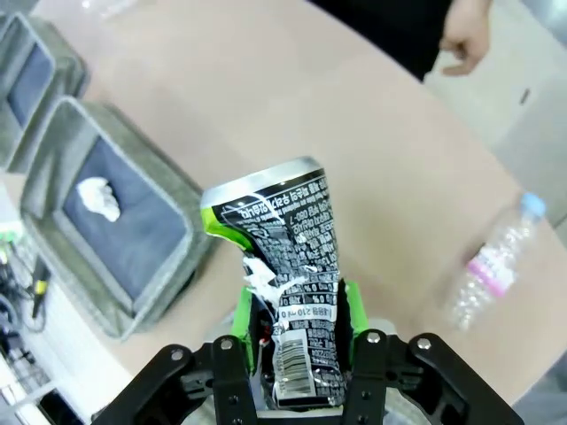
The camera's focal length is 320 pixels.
(1) camera to the spot at pixel <302, 127> distance pls
Reply in plain English.
Solution: About 33.8 centimeters from the camera.
(2) In this image, which is closer: the spot at pixel <79, 261> or the spot at pixel <86, 390>? Reply in plain English.
Solution: The spot at pixel <79, 261> is in front.
(3) Compare the spot at pixel <263, 281> with the spot at pixel <400, 190>: which one is closer to the camera? Reply in plain English.
Solution: The closer one is the spot at pixel <263, 281>.
(4) the depth at the spot at pixel <90, 160>? Reply in plain English.
Solution: 38.2 centimeters, roughly.
(5) How far from the camera would you say the spot at pixel <107, 352> is? Reply in plain English.
Solution: Roughly 39.6 centimeters.
(6) What is the true 3D distance from the spot at pixel <400, 190> to the spot at pixel <90, 160>? Reply in plain English.
Solution: 39.1 centimeters or so.
